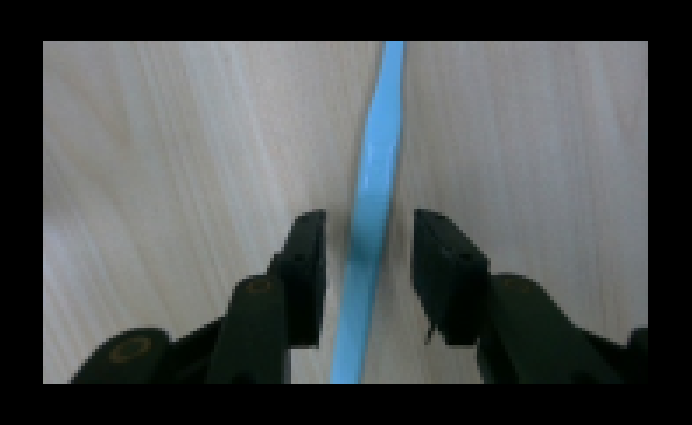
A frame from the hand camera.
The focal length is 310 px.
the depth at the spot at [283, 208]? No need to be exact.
The camera is separated from the spot at [283, 208] by 12 cm.
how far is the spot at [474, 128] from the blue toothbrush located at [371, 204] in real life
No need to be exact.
Straight-line distance, the blue toothbrush located at [371, 204] to the spot at [474, 128]: 5 cm.
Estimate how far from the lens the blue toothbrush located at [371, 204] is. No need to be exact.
The camera sees the blue toothbrush located at [371, 204] at a depth of 11 cm.
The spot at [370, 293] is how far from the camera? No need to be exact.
The distance between the camera and the spot at [370, 293] comes out to 12 cm.
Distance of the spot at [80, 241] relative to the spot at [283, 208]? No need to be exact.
The 3D distance between the spot at [283, 208] and the spot at [80, 241] comes to 9 cm.
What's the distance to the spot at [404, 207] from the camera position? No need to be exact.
Relative to the camera, the spot at [404, 207] sits at a depth of 12 cm.
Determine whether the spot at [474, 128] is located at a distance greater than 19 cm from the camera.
Nope.
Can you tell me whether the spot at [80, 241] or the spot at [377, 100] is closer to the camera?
Between the spot at [80, 241] and the spot at [377, 100], the one that comes first in depth is the spot at [377, 100].
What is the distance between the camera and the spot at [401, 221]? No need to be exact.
From where the picture was taken, the spot at [401, 221] is about 12 cm away.
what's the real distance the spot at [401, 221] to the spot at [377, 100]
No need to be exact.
The vector from the spot at [401, 221] to the spot at [377, 100] has a length of 4 cm.
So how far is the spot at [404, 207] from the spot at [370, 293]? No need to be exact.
Between the spot at [404, 207] and the spot at [370, 293], the distance is 3 cm.
